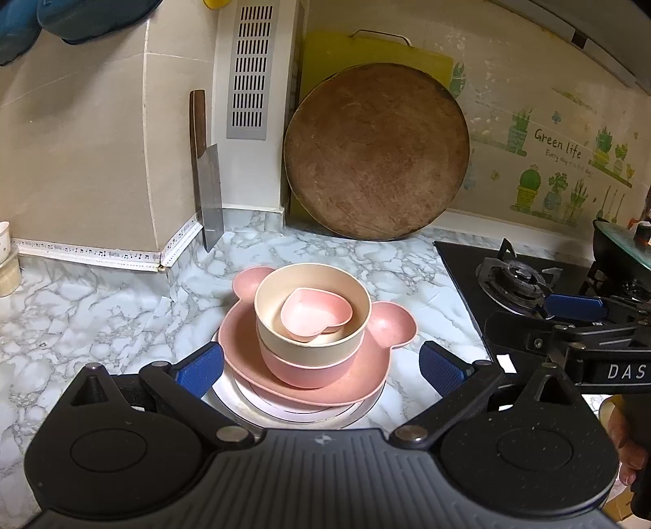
[request] Say how far the spot at [523, 143] is from the spot at [309, 195]. [centimeters]
[reply] 60.9 cm
[request] I need to know which is nearer the camera, the spot at [296, 21] or the spot at [433, 217].
[reply] The spot at [296, 21]
[request] Need depth of the spot at [187, 185] from the camera. [centimeters]
[reply] 48.3 cm
[request] Let me know the depth of the spot at [309, 195]. [centimeters]
[reply] 60.8 cm
